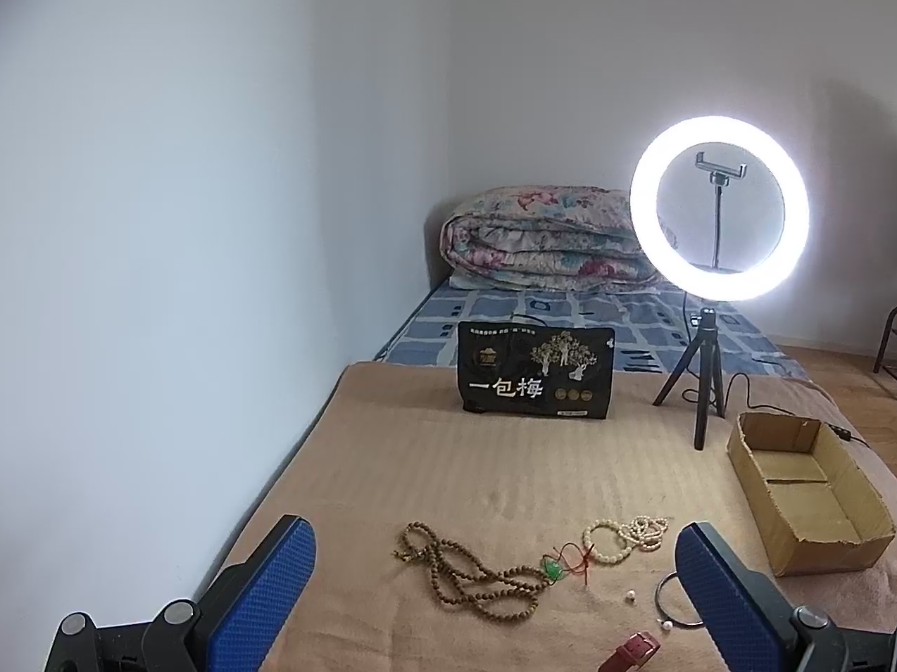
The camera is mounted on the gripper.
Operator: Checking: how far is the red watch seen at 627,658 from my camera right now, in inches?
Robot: approx. 10.9 in
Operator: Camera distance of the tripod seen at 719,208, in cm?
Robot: approx. 49.0 cm
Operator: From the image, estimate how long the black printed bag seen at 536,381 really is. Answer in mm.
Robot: approx. 238 mm
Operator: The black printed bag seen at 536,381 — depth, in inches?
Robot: approx. 25.8 in
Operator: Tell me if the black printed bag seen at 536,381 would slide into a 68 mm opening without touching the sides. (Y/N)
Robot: N
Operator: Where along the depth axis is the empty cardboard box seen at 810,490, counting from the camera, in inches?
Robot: approx. 18.8 in
